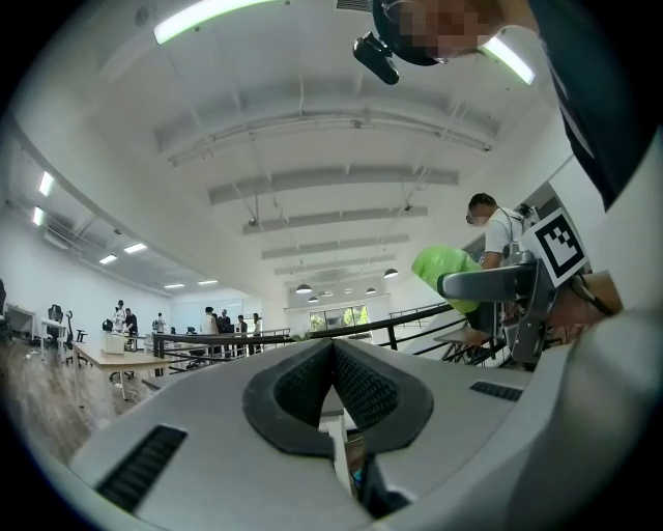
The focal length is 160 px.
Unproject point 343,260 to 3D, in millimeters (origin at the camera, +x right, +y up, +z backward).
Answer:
(547, 90, -6639)

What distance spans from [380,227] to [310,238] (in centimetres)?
231.9

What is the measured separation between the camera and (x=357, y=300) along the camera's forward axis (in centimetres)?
712.9

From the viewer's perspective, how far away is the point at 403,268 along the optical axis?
6596 mm

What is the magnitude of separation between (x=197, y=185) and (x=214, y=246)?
4.205ft

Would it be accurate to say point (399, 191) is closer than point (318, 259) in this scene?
Yes

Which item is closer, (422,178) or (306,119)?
(306,119)

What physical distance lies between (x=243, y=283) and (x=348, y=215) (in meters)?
3.485

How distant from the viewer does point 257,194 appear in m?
2.694

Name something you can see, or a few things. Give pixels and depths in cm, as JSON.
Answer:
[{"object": "cabbage", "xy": [445, 267], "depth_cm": 14.8}]

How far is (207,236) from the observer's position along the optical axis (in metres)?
2.644

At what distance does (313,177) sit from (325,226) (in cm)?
185.0

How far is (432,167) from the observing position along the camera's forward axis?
2689 millimetres

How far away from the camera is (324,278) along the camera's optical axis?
7268mm

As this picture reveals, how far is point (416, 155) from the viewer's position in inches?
94.42

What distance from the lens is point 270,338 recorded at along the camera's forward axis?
1374 millimetres

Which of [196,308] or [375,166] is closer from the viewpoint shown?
[375,166]

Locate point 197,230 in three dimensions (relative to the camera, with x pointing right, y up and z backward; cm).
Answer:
(-245.0, 59.3, -234.4)
